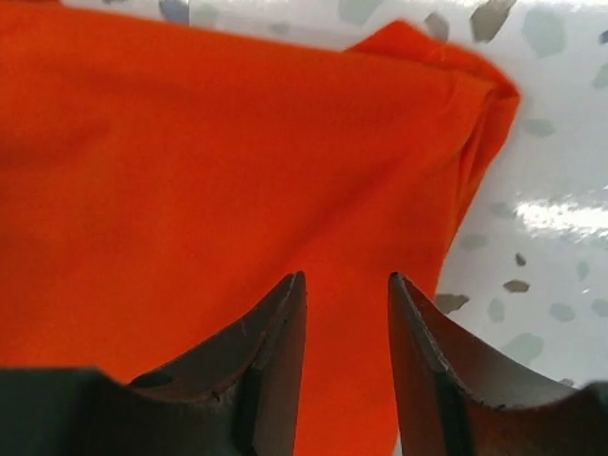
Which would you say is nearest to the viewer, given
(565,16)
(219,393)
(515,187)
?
(219,393)

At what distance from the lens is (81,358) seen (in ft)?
0.850

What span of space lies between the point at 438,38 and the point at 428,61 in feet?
0.040

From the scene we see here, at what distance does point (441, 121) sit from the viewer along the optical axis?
0.177 metres

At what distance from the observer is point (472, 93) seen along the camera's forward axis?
6.75 inches

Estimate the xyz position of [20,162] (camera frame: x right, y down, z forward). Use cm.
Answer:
(-12.2, -2.8, 22.9)

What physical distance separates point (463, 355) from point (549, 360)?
0.162m

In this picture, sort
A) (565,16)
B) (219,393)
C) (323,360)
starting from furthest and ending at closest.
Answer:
(323,360) > (565,16) > (219,393)

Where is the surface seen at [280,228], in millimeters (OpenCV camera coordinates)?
(-9, 0, 209)

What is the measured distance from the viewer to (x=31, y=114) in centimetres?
21.6

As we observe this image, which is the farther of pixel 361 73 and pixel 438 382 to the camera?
pixel 361 73

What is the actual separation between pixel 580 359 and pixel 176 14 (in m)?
0.229

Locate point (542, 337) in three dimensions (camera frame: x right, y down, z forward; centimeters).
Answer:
(10.6, 4.9, 21.7)

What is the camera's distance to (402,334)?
0.365 feet

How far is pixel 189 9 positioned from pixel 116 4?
3.4cm

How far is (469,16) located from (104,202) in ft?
0.549

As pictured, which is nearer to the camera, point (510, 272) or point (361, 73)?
point (361, 73)

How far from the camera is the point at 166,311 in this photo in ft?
0.781

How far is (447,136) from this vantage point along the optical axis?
0.178 meters

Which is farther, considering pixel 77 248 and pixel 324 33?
pixel 77 248

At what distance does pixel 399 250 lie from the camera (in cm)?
19.9

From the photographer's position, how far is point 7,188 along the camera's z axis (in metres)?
0.237

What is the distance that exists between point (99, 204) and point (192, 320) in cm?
6.5
